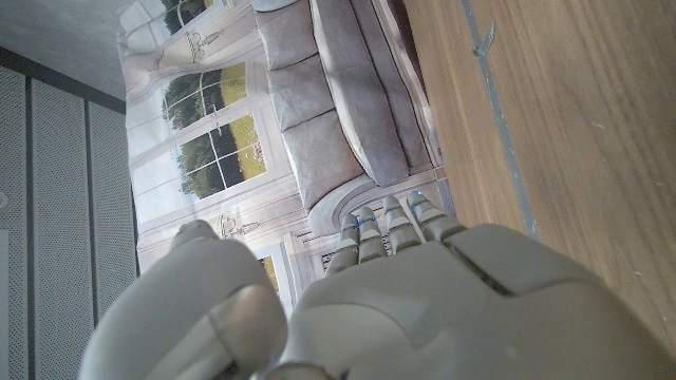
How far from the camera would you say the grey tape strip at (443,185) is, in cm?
Roughly 52.0 cm.
